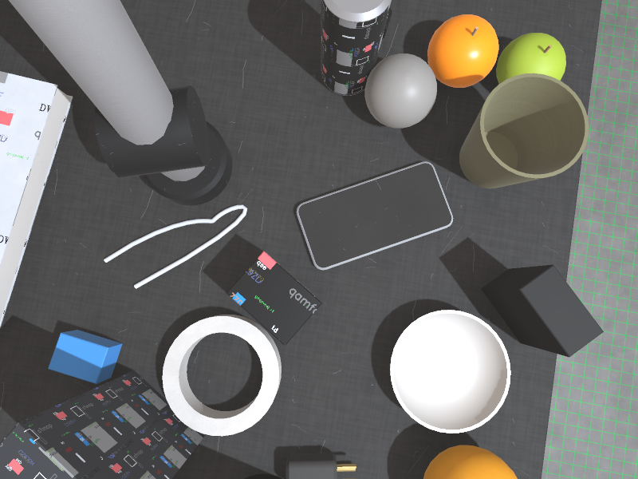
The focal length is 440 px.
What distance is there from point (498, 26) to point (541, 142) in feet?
0.472

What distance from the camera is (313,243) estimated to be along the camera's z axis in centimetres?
42.9

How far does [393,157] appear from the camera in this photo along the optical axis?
446 mm

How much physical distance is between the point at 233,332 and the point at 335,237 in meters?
0.130

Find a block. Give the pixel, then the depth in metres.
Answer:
(84,356), 0.398 metres

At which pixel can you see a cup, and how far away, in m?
[525, 132], 0.420 m

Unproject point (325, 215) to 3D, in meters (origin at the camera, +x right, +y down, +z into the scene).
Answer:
(0.007, -0.023, 0.432)

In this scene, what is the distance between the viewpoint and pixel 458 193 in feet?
1.450

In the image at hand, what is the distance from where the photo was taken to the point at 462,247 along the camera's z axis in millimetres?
436

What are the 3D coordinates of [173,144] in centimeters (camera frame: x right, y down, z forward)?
(-10.6, -6.9, 32.3)

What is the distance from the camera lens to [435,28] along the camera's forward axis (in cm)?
46.0

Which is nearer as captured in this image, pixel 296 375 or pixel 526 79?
pixel 526 79

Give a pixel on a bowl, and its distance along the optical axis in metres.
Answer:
[450,371], 0.420 metres

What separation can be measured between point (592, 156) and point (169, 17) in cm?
103.1

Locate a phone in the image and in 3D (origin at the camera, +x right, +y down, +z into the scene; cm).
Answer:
(374,215), at (5.4, -2.3, 43.2)

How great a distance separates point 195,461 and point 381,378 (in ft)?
0.627

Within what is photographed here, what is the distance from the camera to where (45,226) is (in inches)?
17.33

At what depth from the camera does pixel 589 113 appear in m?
1.094

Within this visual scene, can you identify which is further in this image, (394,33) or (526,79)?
(394,33)

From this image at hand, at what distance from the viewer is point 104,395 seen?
351 millimetres
